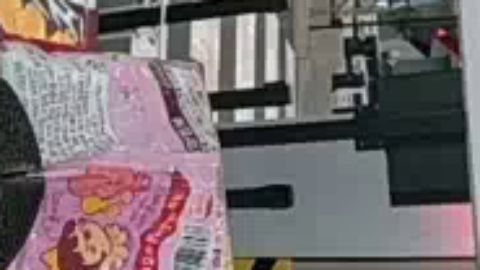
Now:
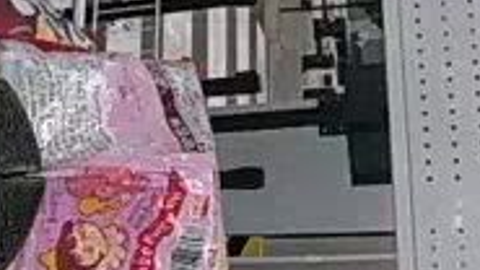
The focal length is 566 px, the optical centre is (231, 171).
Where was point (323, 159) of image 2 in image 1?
[358, 176]
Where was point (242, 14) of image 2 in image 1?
[271, 23]
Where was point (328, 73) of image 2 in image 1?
[358, 92]
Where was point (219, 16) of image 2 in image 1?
[248, 26]
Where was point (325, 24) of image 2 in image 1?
[356, 42]
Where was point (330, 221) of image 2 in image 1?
[365, 245]
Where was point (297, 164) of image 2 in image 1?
[329, 181]
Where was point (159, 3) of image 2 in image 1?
[183, 10]
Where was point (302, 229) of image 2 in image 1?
[333, 253]
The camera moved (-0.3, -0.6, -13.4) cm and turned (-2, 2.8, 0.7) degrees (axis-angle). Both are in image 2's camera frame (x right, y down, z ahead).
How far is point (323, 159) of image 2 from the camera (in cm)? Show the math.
In image 1: (358, 176)
Lens distortion: small
Without the rotation = (358, 176) rotated by (2, -2.8, -0.7) degrees = (329, 155)
Disparity in x = 329 − 323 = 6 px, too small to triangulate
Estimated depth ≈ 220.2 cm
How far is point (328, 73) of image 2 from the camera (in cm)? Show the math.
In image 1: (358, 92)
Lens distortion: small
Without the rotation = (358, 92) rotated by (2, -2.8, -0.7) degrees = (329, 71)
Disparity in y = 71 − 73 = -2 px, too small to triangulate
Estimated depth ≈ 879.6 cm
